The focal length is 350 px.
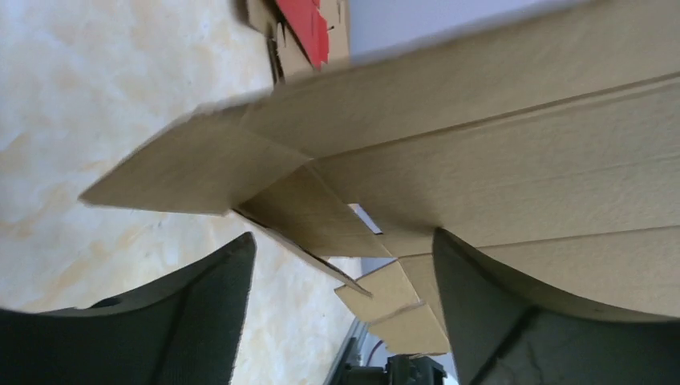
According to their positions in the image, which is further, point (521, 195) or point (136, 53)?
point (136, 53)

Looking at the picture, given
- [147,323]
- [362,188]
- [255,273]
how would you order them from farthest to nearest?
1. [255,273]
2. [362,188]
3. [147,323]

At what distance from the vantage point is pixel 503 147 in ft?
0.34

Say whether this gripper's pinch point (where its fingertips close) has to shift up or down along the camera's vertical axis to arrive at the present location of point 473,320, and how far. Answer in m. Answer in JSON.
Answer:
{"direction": "down", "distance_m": 0.018}

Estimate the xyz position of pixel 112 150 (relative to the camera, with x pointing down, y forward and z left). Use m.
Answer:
(-0.022, 0.181, 0.123)

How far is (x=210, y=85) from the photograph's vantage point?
271mm

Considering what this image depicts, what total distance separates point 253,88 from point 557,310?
1.082 ft

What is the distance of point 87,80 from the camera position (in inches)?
6.69

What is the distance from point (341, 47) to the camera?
652mm

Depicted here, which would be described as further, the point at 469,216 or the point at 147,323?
the point at 469,216

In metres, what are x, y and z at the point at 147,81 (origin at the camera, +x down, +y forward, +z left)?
(-0.067, 0.208, 0.120)

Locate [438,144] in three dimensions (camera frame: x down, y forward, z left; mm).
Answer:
(-14, 104, -28)

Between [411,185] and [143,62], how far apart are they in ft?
0.60

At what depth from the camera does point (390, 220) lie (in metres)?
0.14

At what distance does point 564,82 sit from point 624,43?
0.042ft

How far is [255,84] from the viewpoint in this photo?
1.129ft

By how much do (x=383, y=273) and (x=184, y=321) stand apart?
0.398 feet

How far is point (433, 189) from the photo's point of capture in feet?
0.41

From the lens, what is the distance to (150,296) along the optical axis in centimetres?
7.9

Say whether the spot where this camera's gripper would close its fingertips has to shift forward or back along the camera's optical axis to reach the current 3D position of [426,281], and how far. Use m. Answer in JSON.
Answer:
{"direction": "forward", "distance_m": 0.032}

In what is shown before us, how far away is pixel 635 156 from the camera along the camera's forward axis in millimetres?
104

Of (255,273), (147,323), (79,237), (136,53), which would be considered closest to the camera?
(147,323)

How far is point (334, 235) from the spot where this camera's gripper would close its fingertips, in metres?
0.01

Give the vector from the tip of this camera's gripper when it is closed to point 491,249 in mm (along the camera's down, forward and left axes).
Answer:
(6, 3, -64)

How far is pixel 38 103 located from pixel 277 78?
0.26m

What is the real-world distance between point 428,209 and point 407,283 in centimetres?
6.8

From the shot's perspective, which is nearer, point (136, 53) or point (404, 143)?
point (404, 143)
